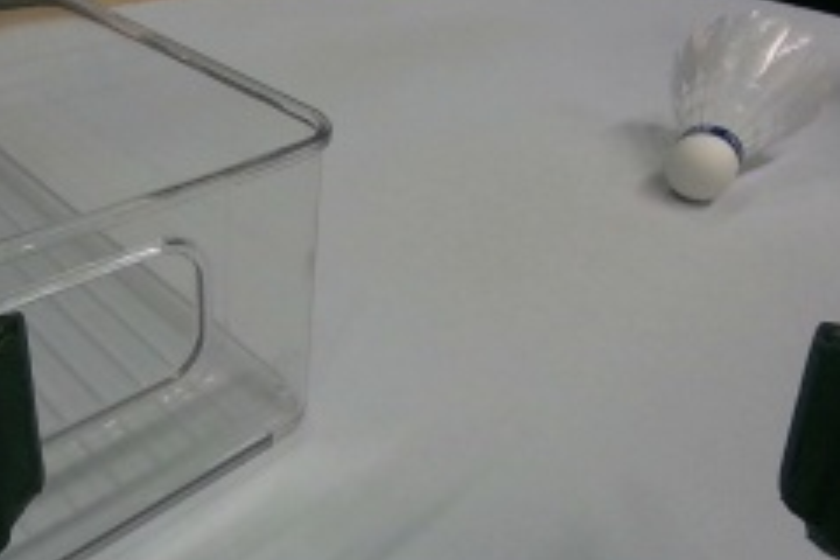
Ignore everything else; how wide is the white plastic shuttlecock?
Answer: about 6.7 cm
Give me the range from the camera to the white plastic shuttlecock.
Answer: about 30.2 cm
